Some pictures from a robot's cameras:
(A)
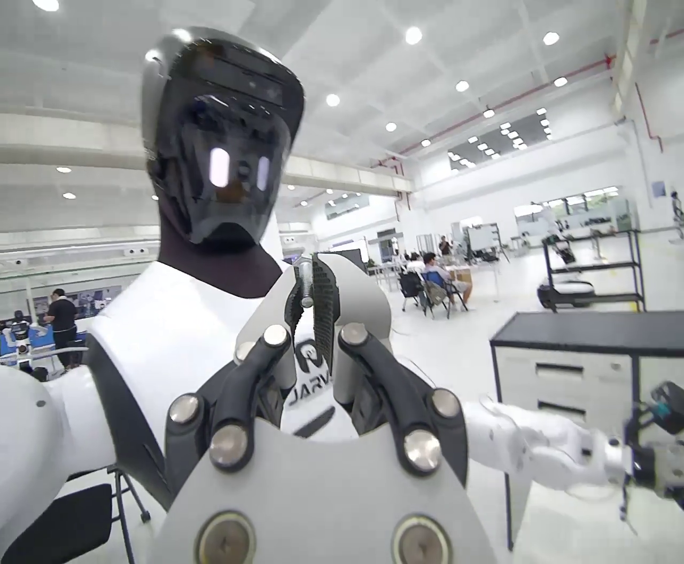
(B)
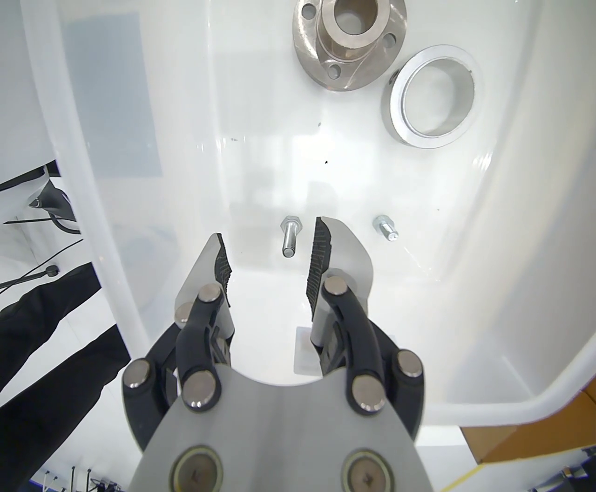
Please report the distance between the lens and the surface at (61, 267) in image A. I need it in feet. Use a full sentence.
Along the camera's viewing axis, the surface at (61, 267) in image A is 15.9 feet out.
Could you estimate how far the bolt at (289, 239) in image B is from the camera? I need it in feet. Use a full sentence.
The bolt at (289, 239) in image B lies at roughly 0.5 feet from the camera.
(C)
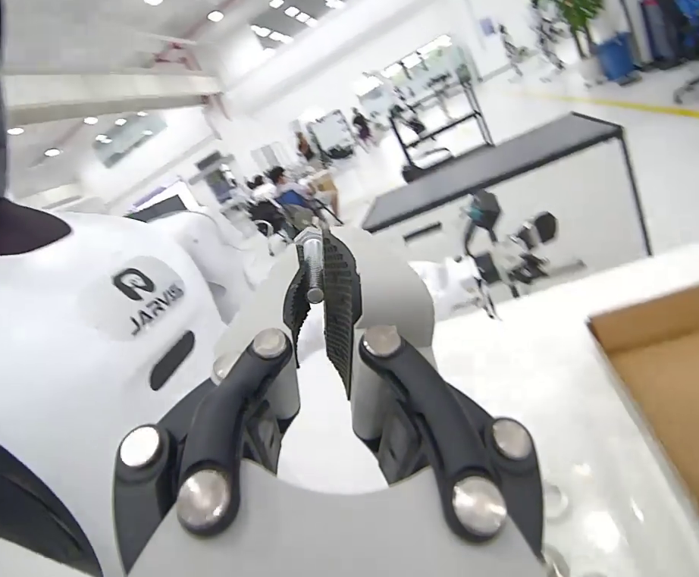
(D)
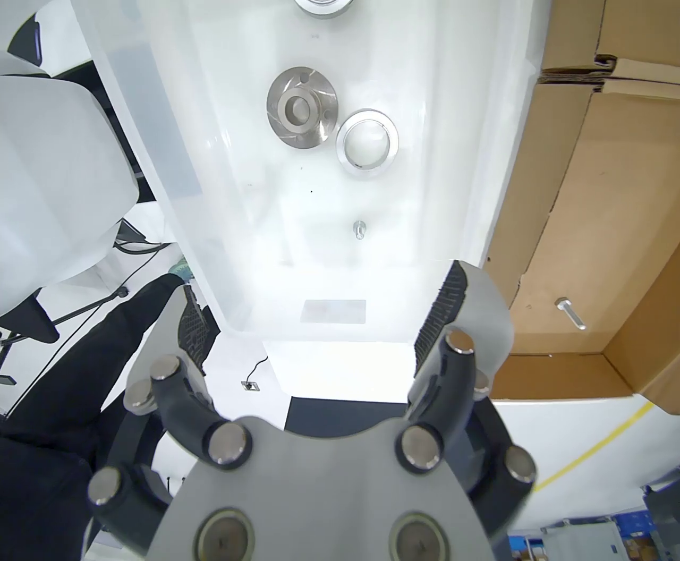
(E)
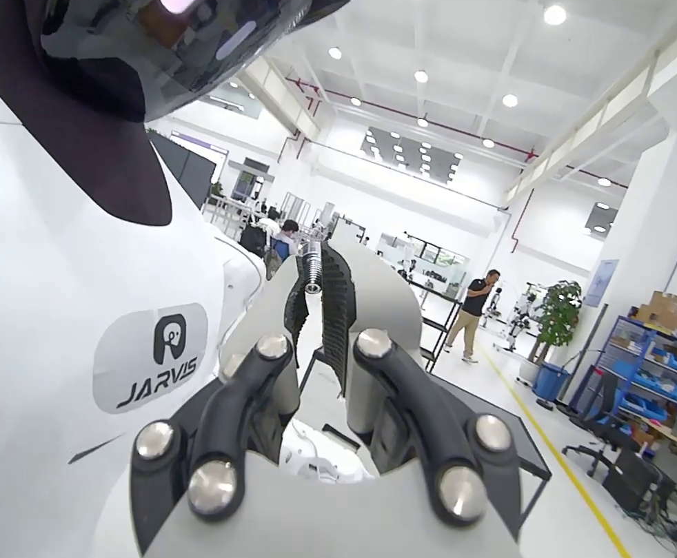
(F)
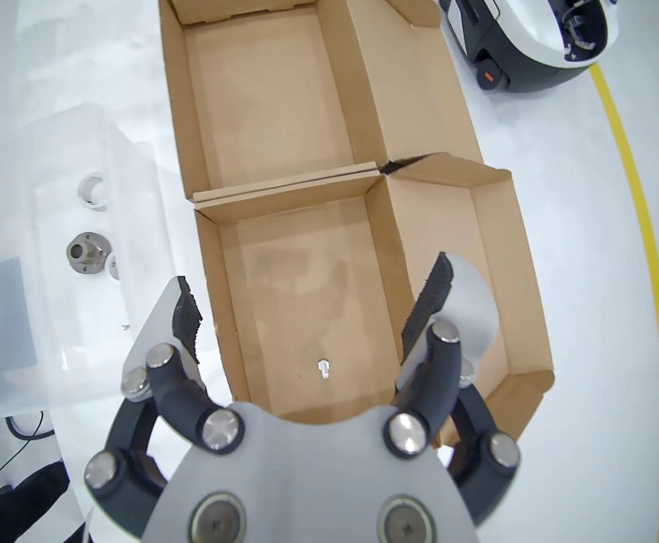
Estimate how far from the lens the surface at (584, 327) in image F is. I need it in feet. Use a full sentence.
The range from the camera to the surface at (584, 327) in image F is 3.5 feet.
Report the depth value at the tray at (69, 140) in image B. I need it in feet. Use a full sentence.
Relative to the camera, the tray at (69, 140) in image B sits at a depth of 0.2 feet.
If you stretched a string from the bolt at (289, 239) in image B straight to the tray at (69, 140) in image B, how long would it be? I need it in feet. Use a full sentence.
As the crow flies, the bolt at (289, 239) in image B to the tray at (69, 140) in image B is 0.4 feet.
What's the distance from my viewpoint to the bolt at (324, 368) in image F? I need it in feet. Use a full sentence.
The z-distance from the camera to the bolt at (324, 368) in image F is 1.1 feet.
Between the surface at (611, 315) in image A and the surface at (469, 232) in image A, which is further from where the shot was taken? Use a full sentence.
For the surface at (469, 232) in image A versus the surface at (611, 315) in image A, the deeper object is the surface at (469, 232) in image A.
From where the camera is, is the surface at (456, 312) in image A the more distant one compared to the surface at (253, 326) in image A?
Yes.
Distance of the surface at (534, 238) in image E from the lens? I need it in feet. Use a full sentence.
Looking through the camera, the surface at (534, 238) in image E is about 22.3 feet away.
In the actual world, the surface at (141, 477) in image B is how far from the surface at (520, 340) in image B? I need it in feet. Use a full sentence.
The vector from the surface at (141, 477) in image B to the surface at (520, 340) in image B has a length of 0.8 feet.
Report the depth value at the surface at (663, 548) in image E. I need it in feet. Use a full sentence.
The surface at (663, 548) in image E lies at roughly 8.1 feet from the camera.
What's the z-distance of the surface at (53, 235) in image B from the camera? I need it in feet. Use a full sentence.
The picture puts the surface at (53, 235) in image B at a depth of 3.1 feet.
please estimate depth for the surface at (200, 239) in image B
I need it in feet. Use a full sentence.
The distance from the camera to the surface at (200, 239) in image B is 0.6 feet.
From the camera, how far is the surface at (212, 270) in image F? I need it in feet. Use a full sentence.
From where the picture was taken, the surface at (212, 270) in image F is about 0.9 feet away.
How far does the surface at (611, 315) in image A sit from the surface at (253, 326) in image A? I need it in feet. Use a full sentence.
The vector from the surface at (253, 326) in image A to the surface at (611, 315) in image A has a length of 4.3 feet.
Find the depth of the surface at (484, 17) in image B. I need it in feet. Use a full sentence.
The distance between the lens and the surface at (484, 17) in image B is 0.3 feet.
